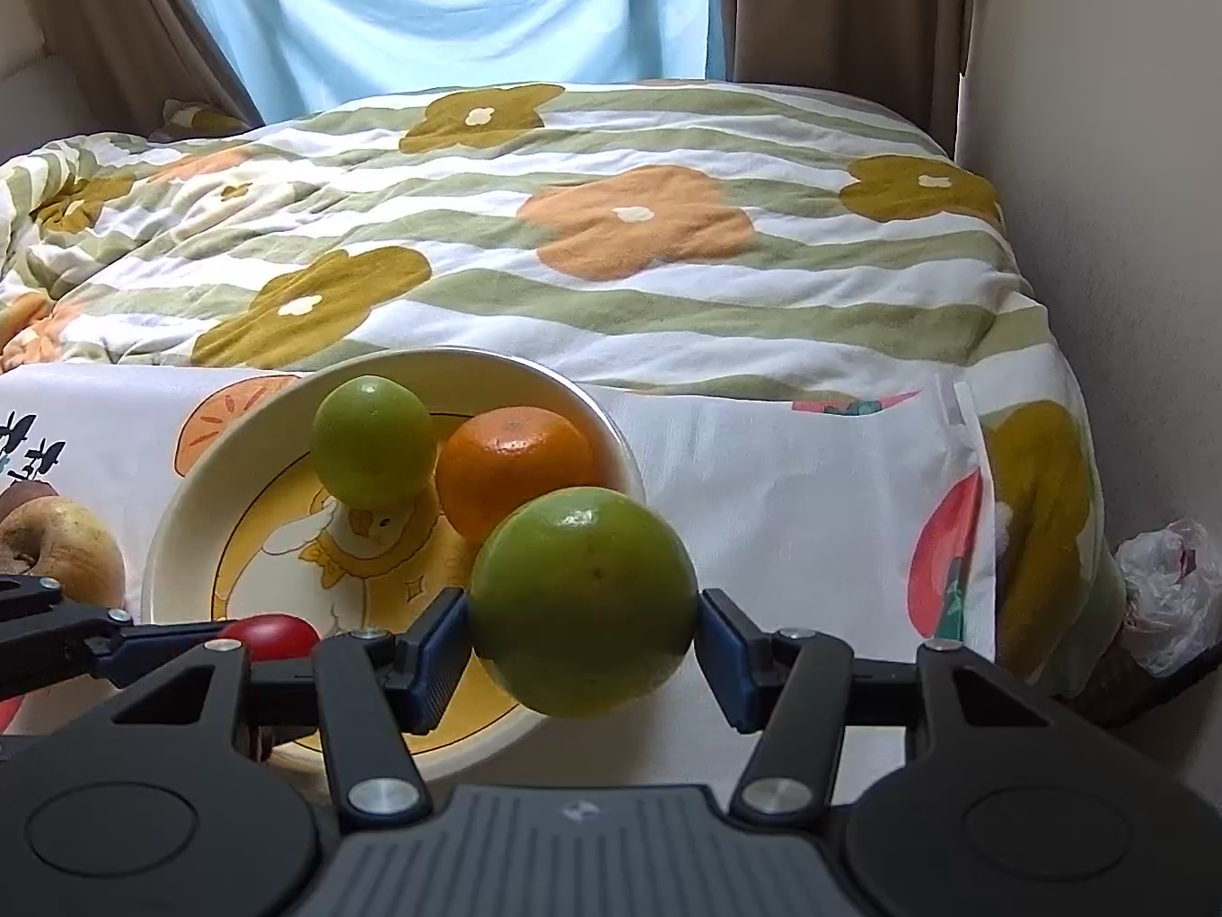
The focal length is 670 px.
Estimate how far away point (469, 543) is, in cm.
25.6
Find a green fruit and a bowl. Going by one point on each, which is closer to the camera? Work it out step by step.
Green fruit: at (580, 590), depth ~ 11.9 cm
Bowl: at (251, 533), depth ~ 26.8 cm
Compare the depths: 11.9 < 26.8
Closer to the camera: green fruit
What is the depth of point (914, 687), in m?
0.08
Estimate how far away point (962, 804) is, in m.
0.05
